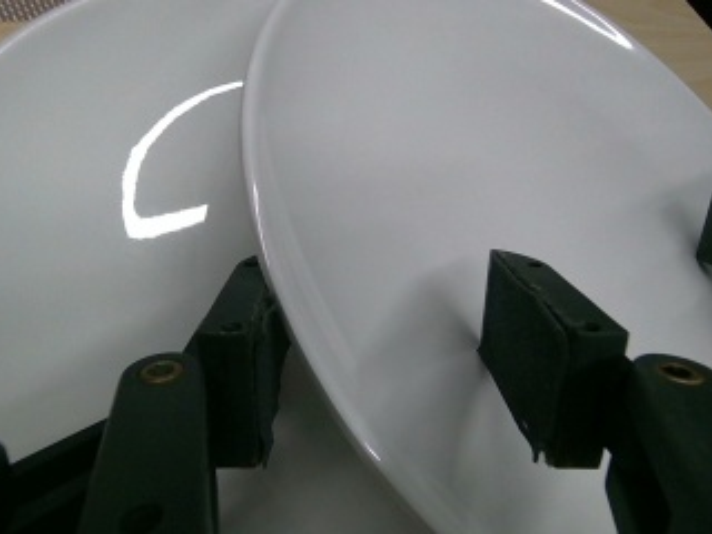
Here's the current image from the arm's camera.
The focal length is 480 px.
So how far away from us is the spot at (341, 357) in this picture?
[A] 13.7 cm
[B] 9.4 cm
[C] 6.5 cm
[D] 4.4 cm

B

how far away is the spot at (156, 381) from the camera in this shot
[A] 10.9 cm
[B] 6.5 cm

B

quick check: the spot at (437, 154) or the spot at (701, 134) closer to cam?
[A] the spot at (437, 154)
[B] the spot at (701, 134)

A

what is distance of the spot at (490, 154) to the camera
[A] 73.2 cm
[B] 16.3 cm
[C] 7.7 cm
[D] 34.5 cm

B

Depth reading at the spot at (372, 159)?
[A] 12.9 cm
[B] 4.6 cm
[C] 9.1 cm
[D] 6.5 cm

A

What's the depth of the spot at (519, 76) in this frame?
[A] 6.0 cm
[B] 10.4 cm
[C] 31.1 cm
[D] 18.0 cm

D

